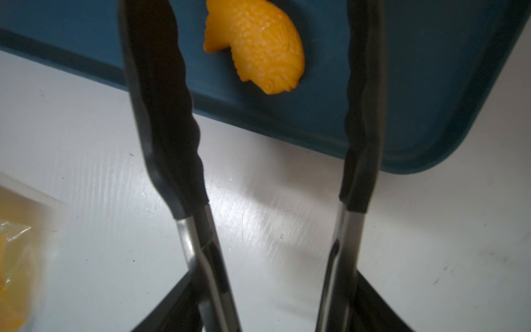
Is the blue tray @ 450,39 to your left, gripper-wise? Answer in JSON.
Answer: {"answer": false}
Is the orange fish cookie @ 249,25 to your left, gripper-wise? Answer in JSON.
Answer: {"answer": true}
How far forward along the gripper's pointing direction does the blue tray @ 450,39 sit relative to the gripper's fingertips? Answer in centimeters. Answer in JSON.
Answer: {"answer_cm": 6.7}
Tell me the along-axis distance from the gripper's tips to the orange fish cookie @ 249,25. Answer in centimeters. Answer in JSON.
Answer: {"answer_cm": 4.8}
